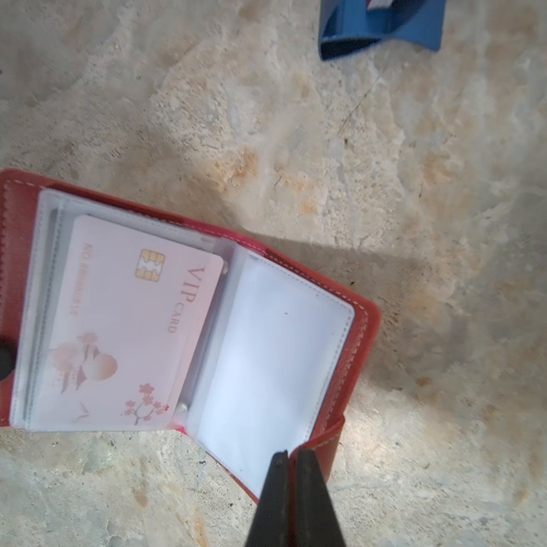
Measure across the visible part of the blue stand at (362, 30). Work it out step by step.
Actual size ~ 4.5 cm
Opposite edges: (318, 30), (442, 30)
Size in the image = 442 - 318 = 124 px
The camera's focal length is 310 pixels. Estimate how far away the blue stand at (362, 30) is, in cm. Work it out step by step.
Distance = focal length * actual size / size in the image = 310 * 4.5 / 124 = 11.2 cm
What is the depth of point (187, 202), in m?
0.151
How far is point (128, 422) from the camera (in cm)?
15.0
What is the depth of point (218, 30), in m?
0.136
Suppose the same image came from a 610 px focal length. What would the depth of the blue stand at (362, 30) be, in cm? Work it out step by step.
Distance = focal length * actual size / size in the image = 610 * 4.5 / 124 = 22.1 cm
